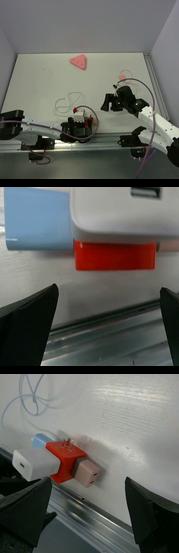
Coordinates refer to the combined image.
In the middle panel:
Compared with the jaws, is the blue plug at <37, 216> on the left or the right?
left
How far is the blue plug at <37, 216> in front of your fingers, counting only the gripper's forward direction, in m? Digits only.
0.017
